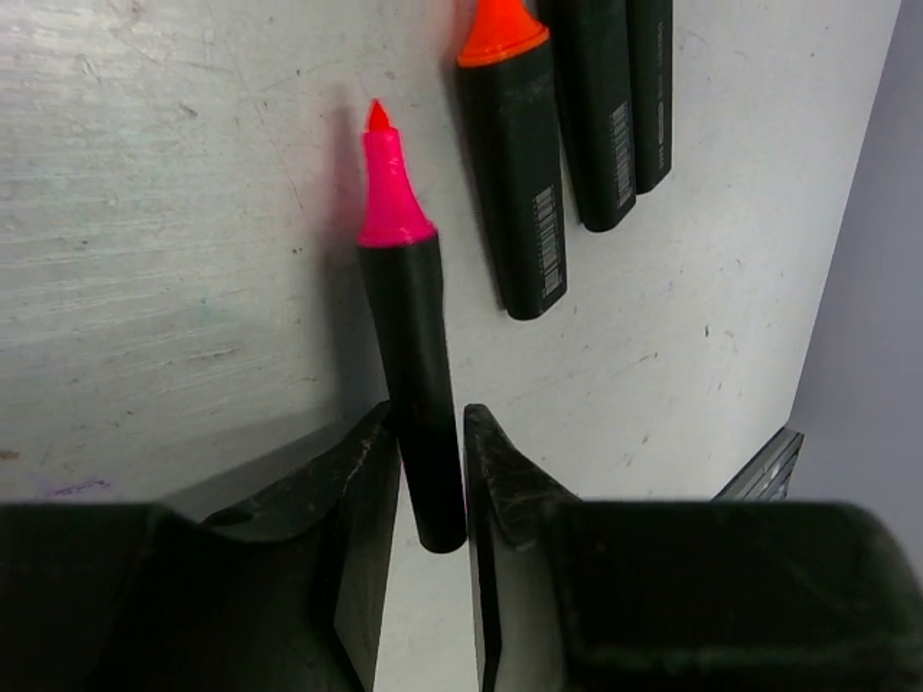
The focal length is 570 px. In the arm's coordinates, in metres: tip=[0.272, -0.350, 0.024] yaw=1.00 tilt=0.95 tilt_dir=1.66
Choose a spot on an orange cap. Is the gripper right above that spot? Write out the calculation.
Orange cap: at (505, 32)
Where the gripper would land: (406, 404)
Offset right in the picture: about 0.020 m
Offset up in the picture: about 0.090 m
Picture right, in the arm's axes = (cos(yaw), sin(yaw)) = (cos(1.00), sin(1.00)) = (0.540, 0.841)
Picture up, in the arm's axes = (-sin(yaw), cos(yaw)) = (-0.841, 0.540)
Move = offset right * picture right + offset up * picture up = 0.020 * (0.540, 0.841) + 0.090 * (-0.841, 0.540) = (-0.065, 0.065) m
Target = tip + move = (0.272, -0.350) + (-0.065, 0.065) = (0.207, -0.285) m
Length of the move = sqrt((-0.065)^2 + 0.065^2) = 0.092 m
Lined up (within 0.02 m)? 0.092 >= 0.02, so no
